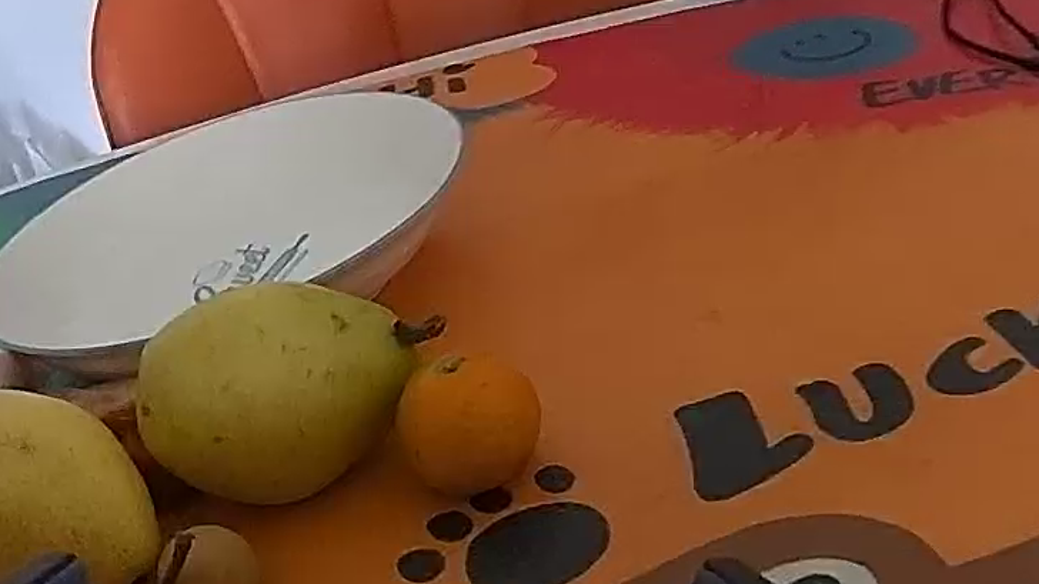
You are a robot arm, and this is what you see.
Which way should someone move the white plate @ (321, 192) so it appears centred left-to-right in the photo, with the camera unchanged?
right
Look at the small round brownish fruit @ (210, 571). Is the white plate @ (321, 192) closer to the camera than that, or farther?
farther
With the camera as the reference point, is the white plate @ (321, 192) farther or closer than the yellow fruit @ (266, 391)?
farther
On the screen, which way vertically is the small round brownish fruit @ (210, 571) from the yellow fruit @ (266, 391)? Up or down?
down
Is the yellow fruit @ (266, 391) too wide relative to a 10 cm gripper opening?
nope
